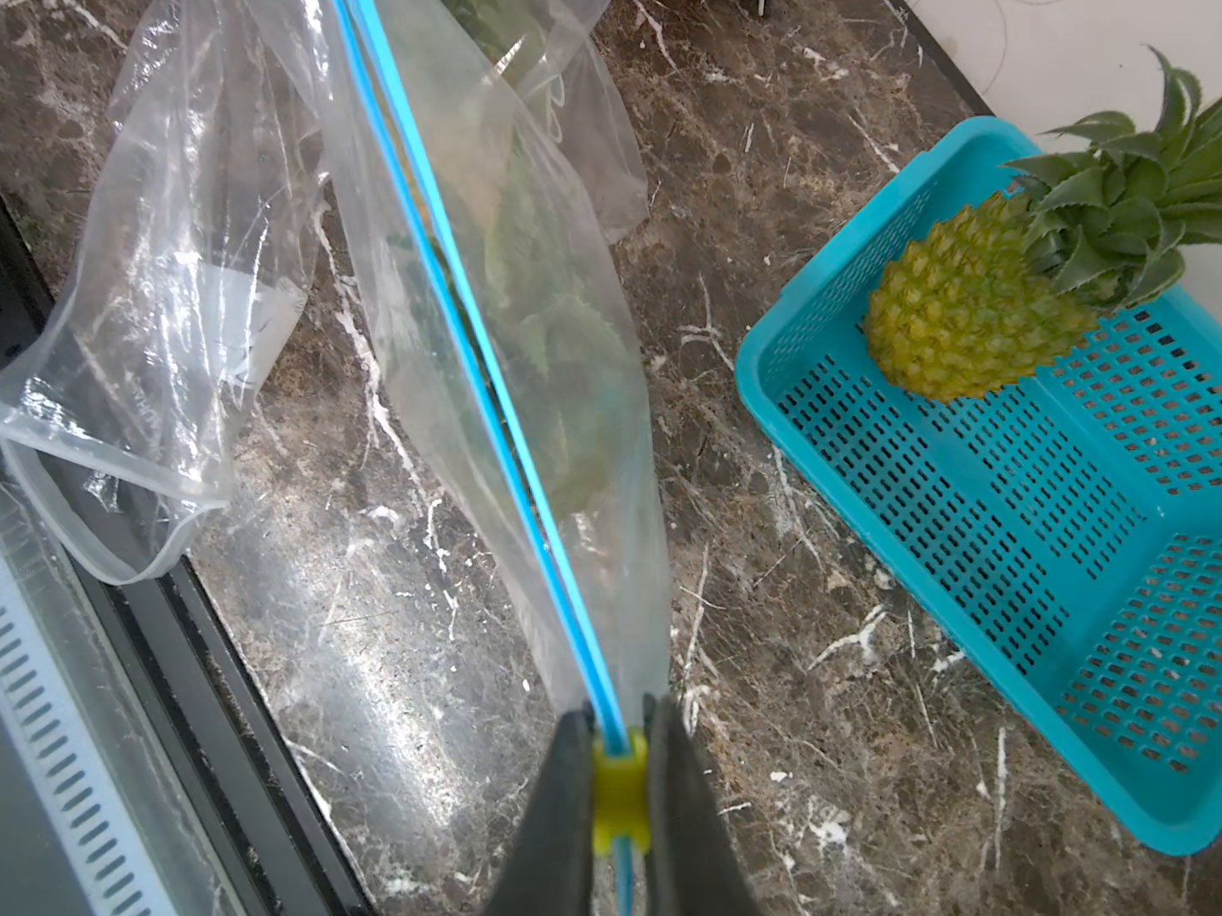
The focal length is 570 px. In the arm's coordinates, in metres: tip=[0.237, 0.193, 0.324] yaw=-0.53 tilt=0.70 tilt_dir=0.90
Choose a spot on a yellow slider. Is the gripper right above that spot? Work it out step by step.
Yellow slider: at (618, 792)
Going straight down, the gripper lands at: (622, 740)
Gap right in the picture ~ -0.002 m
Gap up in the picture ~ -0.003 m
Picture right, in the arm's axes = (cos(yaw), sin(yaw)) = (cos(-0.53), sin(-0.53)) = (0.863, -0.506)
Picture up, in the arm's axes = (-sin(yaw), cos(yaw)) = (0.506, 0.863)
Move = gap right * picture right + gap up * picture up = -0.002 * (0.863, -0.506) + (-0.003) * (0.506, 0.863) = (-0.003, -0.002) m
Target = tip + move = (0.237, 0.193) + (-0.003, -0.002) = (0.234, 0.191) m
Length of the move = sqrt((-0.003)**2 + (-0.002)**2) = 0.004 m
Lined up (within 0.02 m)? 0.004 < 0.02, so yes
